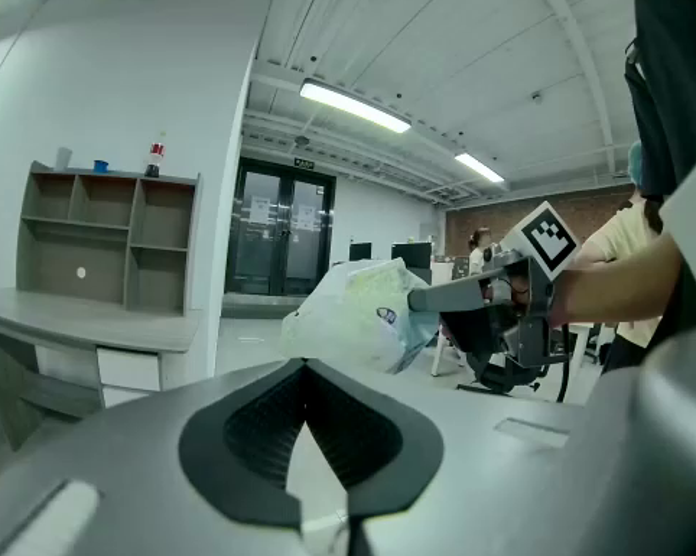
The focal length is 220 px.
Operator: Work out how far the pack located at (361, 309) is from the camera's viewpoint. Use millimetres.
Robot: 204 mm
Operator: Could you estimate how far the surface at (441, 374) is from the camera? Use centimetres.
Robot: 209.5 cm
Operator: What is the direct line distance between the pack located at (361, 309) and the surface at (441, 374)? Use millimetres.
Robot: 2304 mm
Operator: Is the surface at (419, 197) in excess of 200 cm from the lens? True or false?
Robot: true
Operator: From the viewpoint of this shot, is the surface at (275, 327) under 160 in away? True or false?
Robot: true
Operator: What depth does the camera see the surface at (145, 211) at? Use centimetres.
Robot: 67.0 cm
